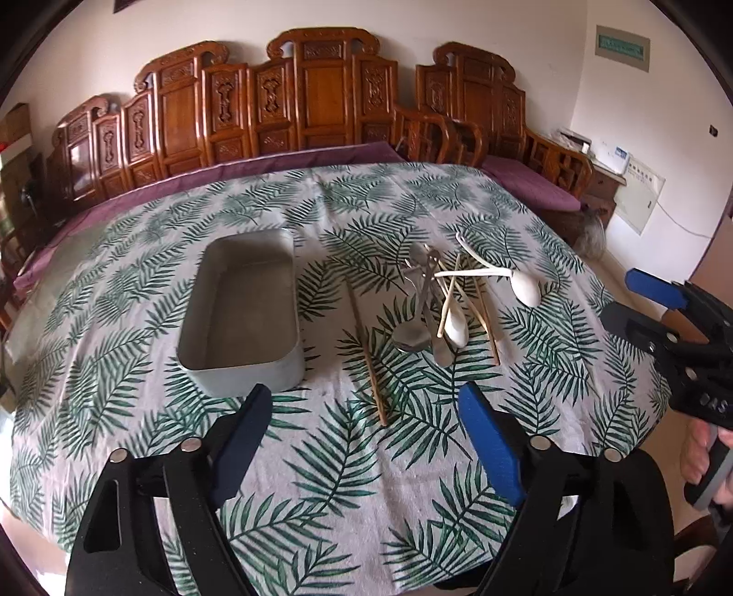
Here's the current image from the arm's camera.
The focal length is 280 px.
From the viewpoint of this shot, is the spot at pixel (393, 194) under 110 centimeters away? yes
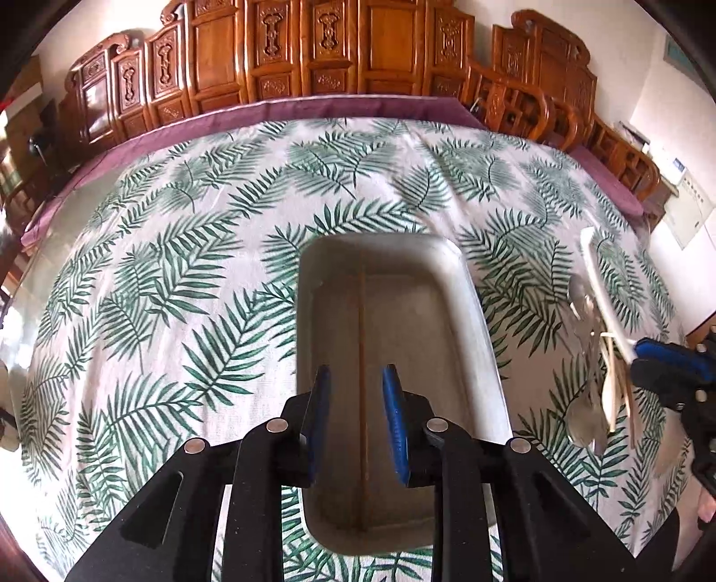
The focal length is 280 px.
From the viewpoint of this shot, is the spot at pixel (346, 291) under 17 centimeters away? no
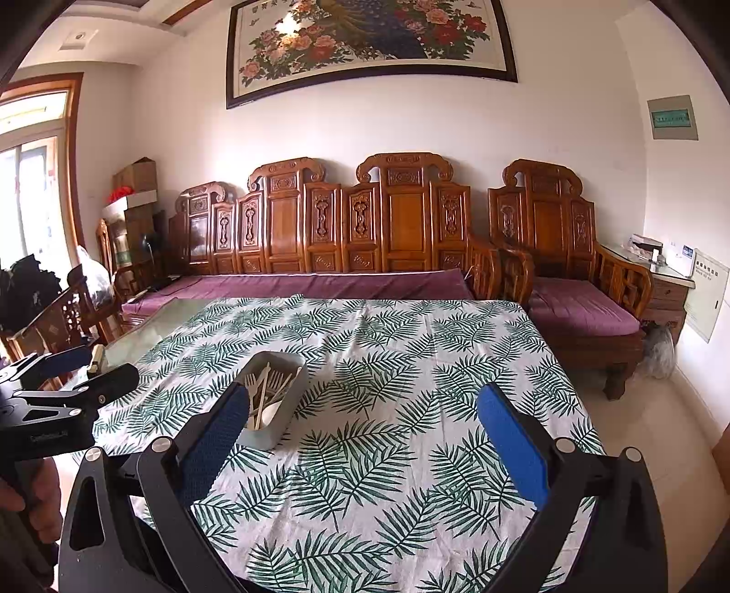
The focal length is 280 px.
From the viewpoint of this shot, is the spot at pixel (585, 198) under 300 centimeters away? yes
